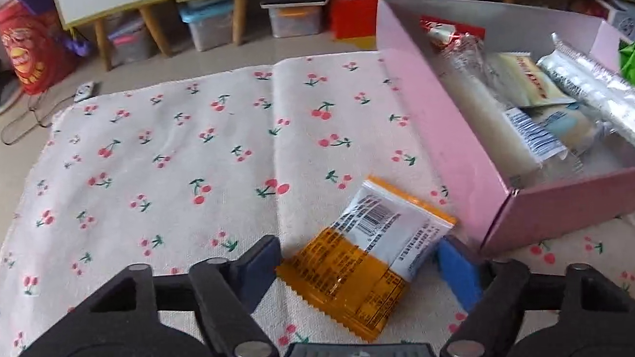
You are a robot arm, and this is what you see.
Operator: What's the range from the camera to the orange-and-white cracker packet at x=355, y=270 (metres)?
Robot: 0.138 m.
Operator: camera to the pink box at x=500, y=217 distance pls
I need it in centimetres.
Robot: 13.3 cm.
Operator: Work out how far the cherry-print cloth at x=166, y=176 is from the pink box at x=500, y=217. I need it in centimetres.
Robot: 17.9 cm.
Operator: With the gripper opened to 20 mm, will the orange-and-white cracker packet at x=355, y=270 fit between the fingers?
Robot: No.
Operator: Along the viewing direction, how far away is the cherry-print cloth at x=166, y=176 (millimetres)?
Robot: 191 mm.
